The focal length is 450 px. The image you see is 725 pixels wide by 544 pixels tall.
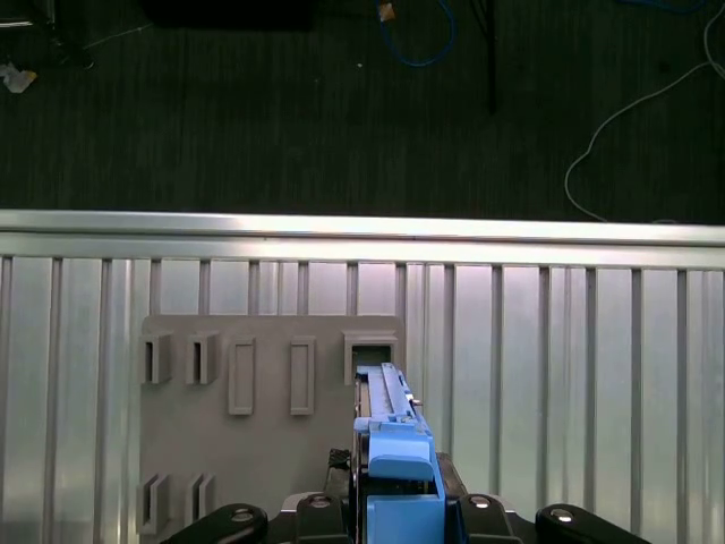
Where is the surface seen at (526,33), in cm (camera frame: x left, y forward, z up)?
(-45.2, 122.8, 67.6)

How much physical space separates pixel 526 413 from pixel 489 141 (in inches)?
39.30

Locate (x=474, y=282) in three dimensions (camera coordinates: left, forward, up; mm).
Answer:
(-92, 370, -4)

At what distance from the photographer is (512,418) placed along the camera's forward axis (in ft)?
1.21

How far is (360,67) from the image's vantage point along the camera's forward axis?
3.957 ft

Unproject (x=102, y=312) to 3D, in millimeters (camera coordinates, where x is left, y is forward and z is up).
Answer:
(210, 359, -28)

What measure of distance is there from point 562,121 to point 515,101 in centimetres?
14.1

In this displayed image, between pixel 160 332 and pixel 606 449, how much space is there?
37.4 cm

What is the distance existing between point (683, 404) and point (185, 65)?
1296 mm

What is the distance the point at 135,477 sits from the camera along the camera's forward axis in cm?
35.5

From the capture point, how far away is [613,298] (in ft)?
1.23

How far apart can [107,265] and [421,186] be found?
94.9cm

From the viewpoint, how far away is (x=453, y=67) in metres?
1.22

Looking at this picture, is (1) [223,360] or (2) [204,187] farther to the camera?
(2) [204,187]

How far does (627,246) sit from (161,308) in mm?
388

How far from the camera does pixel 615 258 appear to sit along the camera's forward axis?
1.225ft

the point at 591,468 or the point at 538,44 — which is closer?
the point at 591,468

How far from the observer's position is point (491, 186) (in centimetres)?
121.3

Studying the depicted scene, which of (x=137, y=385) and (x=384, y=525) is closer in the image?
(x=384, y=525)

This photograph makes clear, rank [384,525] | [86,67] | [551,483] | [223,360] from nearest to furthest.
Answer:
[384,525] → [223,360] → [551,483] → [86,67]

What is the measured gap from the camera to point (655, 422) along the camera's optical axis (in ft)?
1.22

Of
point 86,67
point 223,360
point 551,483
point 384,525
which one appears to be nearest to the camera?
point 384,525

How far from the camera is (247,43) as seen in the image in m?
1.20
